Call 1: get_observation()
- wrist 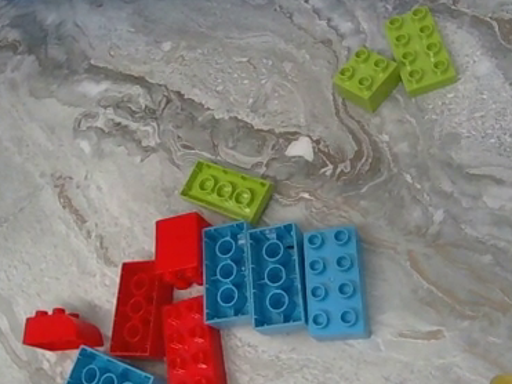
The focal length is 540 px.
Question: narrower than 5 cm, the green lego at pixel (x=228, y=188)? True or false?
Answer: true

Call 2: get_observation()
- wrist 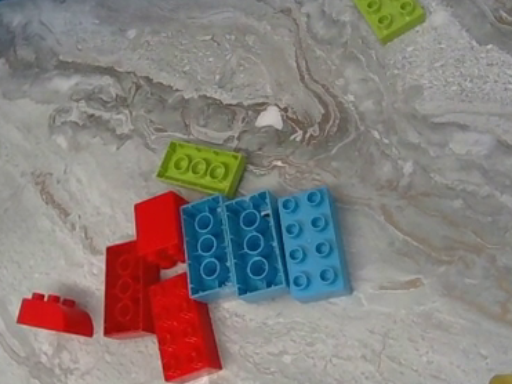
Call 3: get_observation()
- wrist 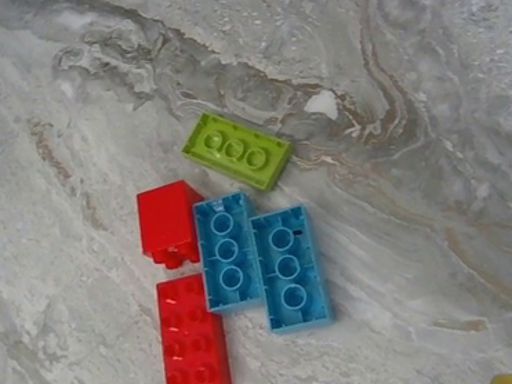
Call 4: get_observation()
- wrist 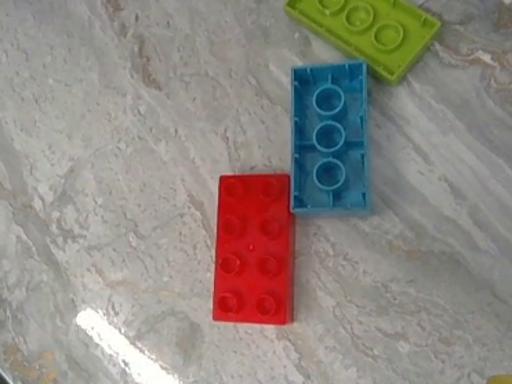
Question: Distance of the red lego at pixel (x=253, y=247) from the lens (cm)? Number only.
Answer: 22.9

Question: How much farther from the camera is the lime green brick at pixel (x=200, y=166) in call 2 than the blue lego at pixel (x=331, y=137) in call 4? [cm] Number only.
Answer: 15.7

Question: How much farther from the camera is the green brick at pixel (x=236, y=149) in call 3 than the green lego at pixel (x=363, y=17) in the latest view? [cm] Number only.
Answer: 9.2

